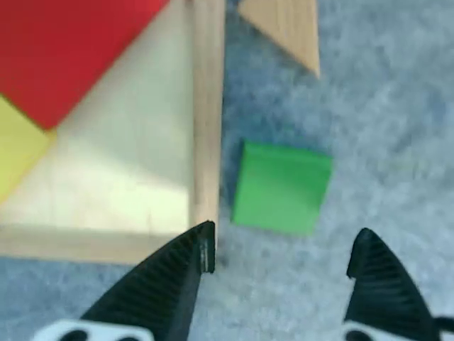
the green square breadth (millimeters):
35
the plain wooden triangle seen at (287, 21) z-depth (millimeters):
101
